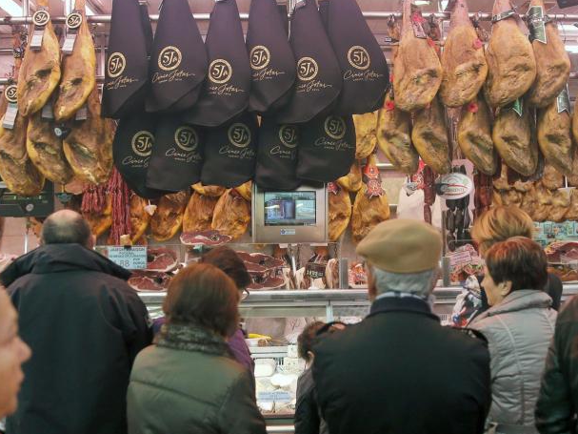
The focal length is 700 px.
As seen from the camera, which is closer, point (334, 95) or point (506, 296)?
point (506, 296)

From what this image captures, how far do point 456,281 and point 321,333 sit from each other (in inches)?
71.2

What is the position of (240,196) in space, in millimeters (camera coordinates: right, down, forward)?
(-402, -172, 5842)

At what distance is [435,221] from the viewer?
608cm

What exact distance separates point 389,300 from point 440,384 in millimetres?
303

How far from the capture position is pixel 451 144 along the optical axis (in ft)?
15.0

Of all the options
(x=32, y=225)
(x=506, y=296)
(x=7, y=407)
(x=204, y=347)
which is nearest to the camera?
(x=7, y=407)

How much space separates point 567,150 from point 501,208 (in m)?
1.33

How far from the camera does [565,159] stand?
4.43m

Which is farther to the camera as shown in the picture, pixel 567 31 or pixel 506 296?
pixel 567 31

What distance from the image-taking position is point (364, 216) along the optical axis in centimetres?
617

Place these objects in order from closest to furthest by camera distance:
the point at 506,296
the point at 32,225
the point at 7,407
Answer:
the point at 7,407, the point at 506,296, the point at 32,225

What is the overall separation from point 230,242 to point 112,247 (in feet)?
3.96

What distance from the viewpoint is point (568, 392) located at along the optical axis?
6.81ft

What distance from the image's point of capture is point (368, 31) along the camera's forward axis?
4.03 meters

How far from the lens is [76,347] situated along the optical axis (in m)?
2.95

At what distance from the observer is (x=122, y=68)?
3840mm

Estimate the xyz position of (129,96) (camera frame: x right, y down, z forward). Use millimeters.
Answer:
(-849, -639, 3800)

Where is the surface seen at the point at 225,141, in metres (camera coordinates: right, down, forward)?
(-0.36, -0.43, 4.04)

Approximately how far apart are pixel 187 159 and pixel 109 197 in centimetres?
226

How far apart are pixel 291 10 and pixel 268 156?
0.94 m

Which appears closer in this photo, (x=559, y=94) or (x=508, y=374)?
(x=508, y=374)

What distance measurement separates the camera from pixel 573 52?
815 centimetres
